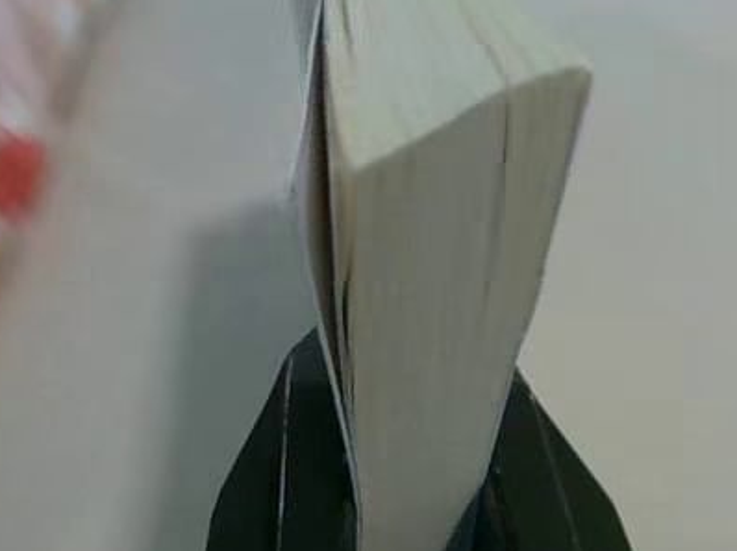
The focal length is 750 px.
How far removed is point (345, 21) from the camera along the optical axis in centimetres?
7.5

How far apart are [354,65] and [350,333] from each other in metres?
0.025

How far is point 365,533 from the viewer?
69mm

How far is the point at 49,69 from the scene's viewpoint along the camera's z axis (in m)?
0.424

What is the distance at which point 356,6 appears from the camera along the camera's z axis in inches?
3.05

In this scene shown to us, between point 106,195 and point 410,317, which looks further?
point 106,195

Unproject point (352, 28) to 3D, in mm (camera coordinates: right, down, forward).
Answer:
(-2, -24, 73)

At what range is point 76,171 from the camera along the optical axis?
0.392m

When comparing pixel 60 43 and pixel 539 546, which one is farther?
pixel 60 43

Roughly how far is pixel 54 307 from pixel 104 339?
0.031 m

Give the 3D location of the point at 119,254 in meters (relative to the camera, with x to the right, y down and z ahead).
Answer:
(-0.117, -0.010, 0.346)

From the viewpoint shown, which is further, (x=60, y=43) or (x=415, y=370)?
(x=60, y=43)

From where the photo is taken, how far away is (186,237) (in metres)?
0.356

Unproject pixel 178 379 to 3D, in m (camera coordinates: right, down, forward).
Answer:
(-0.076, 0.041, 0.296)

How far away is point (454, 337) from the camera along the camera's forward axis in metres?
0.063

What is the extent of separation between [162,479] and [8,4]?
31.0 centimetres

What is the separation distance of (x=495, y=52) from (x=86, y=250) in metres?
0.317

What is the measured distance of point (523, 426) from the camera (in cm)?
7.6

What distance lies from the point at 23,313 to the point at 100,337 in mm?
40

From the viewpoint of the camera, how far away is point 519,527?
0.067m
